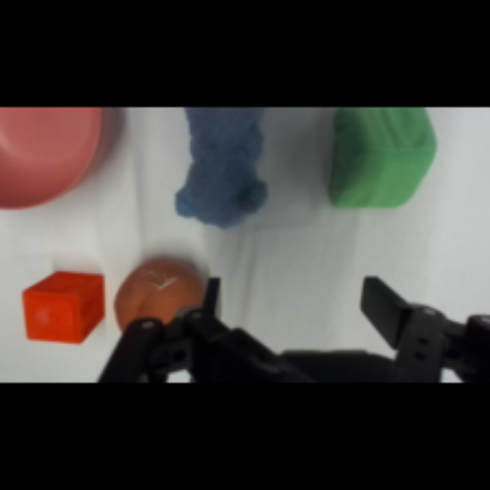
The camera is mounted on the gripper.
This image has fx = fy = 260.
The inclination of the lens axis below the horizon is 75 degrees.
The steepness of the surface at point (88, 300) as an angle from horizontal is 87 degrees.
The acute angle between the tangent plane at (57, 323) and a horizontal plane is 3 degrees.
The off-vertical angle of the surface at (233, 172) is 61 degrees.
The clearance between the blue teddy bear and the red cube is 134 mm.
